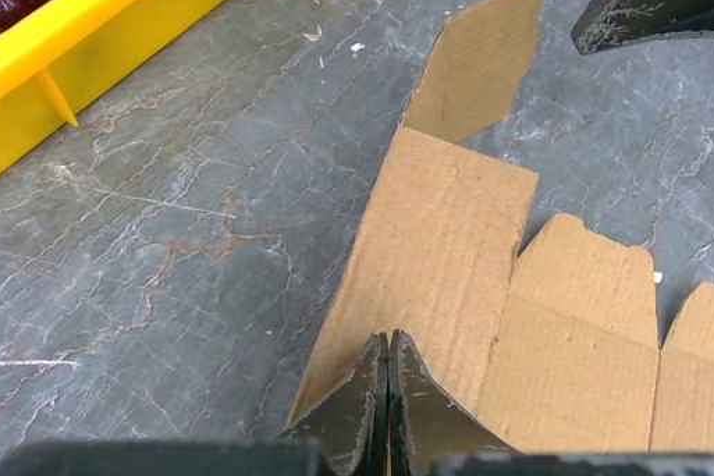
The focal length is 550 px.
1. The cardboard @ <537, 338> must be brought in line with the gripper. Does it move left or right in the image?
Left
2. Pick the cardboard @ <537, 338> as your reference: is the yellow tray @ <13, 92> to the left or to the right in the frame?
Left
3. In the image, should the cardboard @ <537, 338> move up or down to reach the yellow tray @ <13, 92>?
Up
